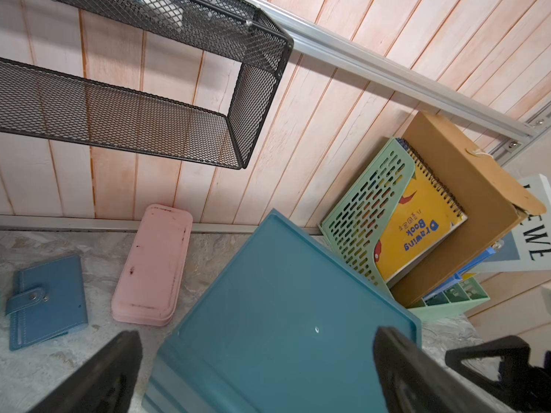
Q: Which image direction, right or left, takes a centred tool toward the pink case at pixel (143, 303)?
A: left
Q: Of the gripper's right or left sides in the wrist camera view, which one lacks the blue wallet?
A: right
